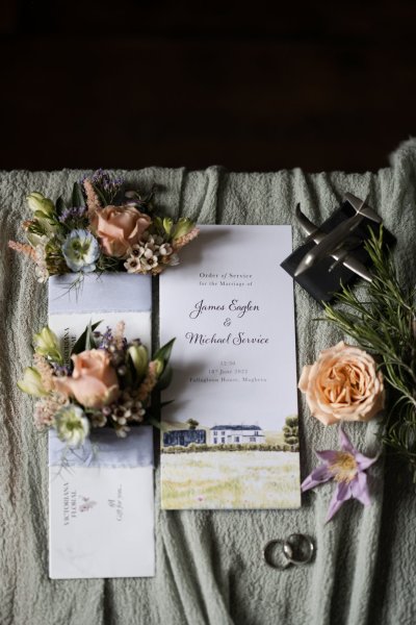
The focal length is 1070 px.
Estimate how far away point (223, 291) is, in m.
0.800
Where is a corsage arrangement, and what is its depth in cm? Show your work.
Location: (101, 230)
Opposite edges: (11, 241), (197, 232)
Apparent size = √((197 - 11)² + (241 - 232)²) = 186 px
Real size ≈ 13.6 cm
Depth = focal length × real size / apparent size = 1070 × 13.6 / 186 = 78.2 cm
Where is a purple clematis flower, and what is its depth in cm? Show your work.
Location: (342, 474)
Opposite edges: (330, 520), (347, 436)
Apparent size = √((347 - 330)² + (520 - 436)²) = 86 px
Real size ≈ 6.0 cm
Depth = focal length × real size / apparent size = 1070 × 6.0 / 86 = 74.7 cm
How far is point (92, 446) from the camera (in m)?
0.768
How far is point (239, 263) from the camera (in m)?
0.805
